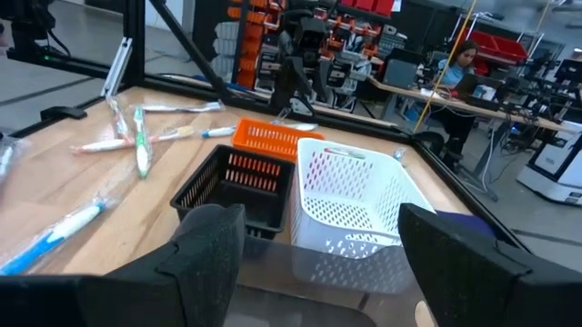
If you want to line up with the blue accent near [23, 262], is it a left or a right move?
left
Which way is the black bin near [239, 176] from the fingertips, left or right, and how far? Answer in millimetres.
left by 87 mm
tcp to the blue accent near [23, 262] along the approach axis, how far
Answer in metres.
roughly 0.10 m
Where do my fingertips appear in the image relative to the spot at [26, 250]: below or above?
above
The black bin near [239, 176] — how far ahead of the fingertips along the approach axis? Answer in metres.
roughly 0.29 m
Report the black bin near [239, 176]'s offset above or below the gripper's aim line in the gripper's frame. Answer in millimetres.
down by 108 mm
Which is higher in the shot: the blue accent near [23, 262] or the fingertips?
the fingertips
